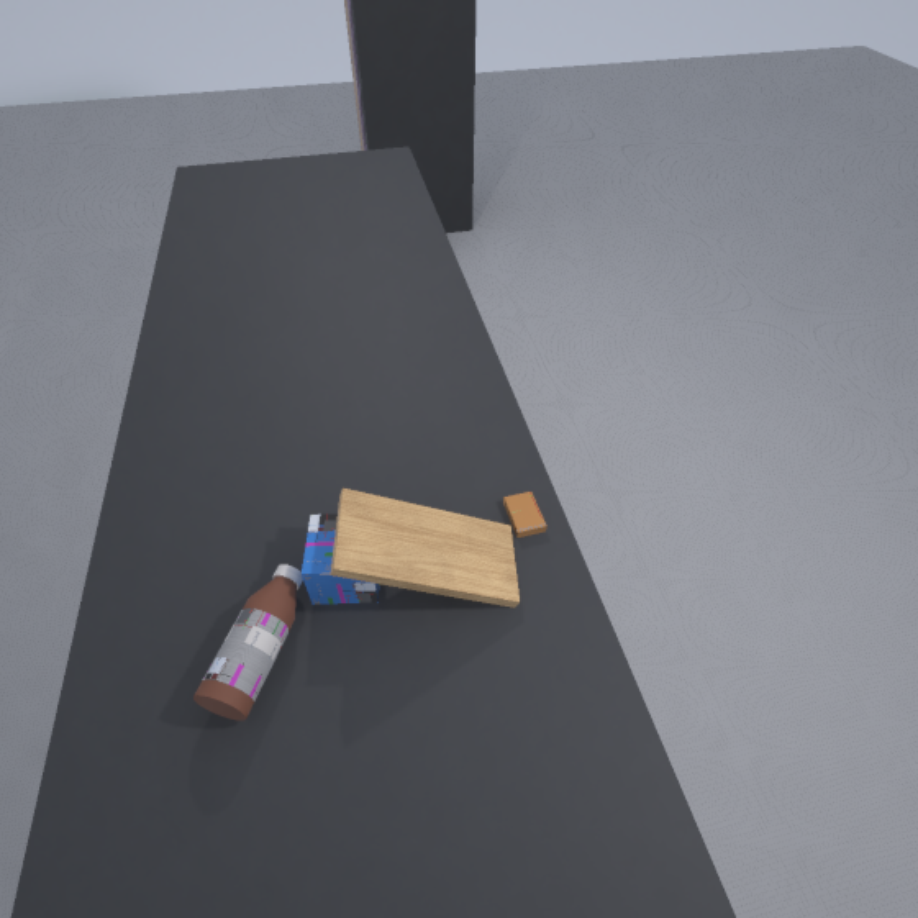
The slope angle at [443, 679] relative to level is 0 deg.
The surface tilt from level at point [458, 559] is 23 deg.
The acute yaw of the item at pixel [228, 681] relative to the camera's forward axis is 15 deg.
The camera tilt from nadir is 42 deg.
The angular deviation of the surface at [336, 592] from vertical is 0 deg.
